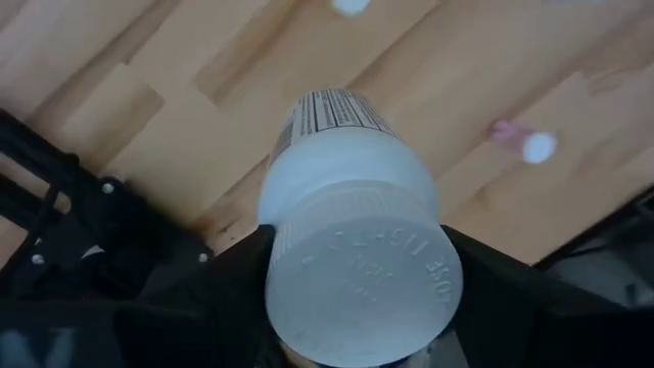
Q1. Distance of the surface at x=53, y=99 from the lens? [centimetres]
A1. 27.3 centimetres

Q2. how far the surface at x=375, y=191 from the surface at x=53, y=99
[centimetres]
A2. 31.5 centimetres

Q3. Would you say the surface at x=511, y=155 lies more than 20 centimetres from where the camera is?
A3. yep

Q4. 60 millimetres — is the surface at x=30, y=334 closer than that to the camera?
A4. yep

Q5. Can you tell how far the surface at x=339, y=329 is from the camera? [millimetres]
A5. 85 millimetres

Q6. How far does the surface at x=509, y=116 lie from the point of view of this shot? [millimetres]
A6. 330 millimetres

